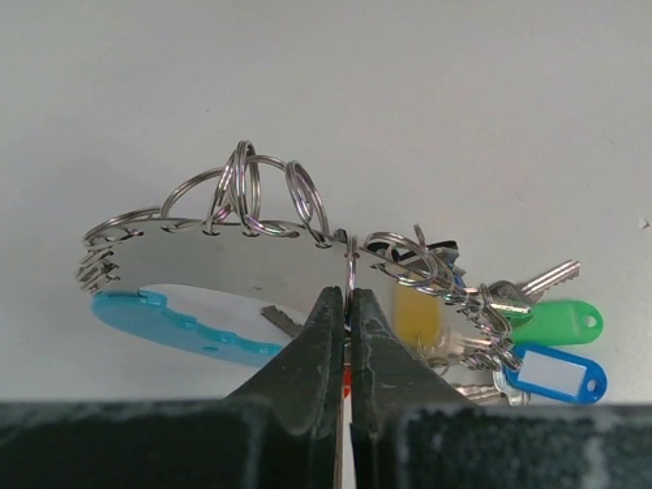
Need the camera-distance difference: the surface at (420, 50) minus the surface at (485, 385). Measure in cm. 5.4
Give me the range from the camera to the surface at (373, 13). Measure in cm. 32.0
I'm checking: the surface at (60, 153) further than 10 centimetres from the camera? yes
Along the viewing direction, how far away is the surface at (286, 334)? Measure in cm. 28.0
Report the depth value at the surface at (316, 395). Measure in cm. 8.0
What depth would a depth sensor at the camera report for the surface at (331, 99)? Measure in cm. 31.0
